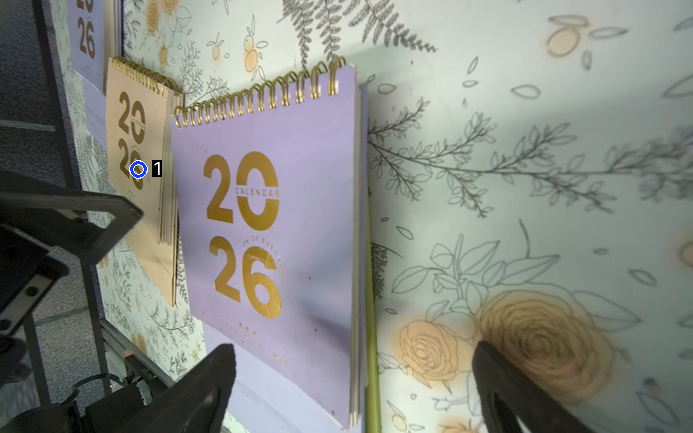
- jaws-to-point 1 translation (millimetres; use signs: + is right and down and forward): -214, -21, 174
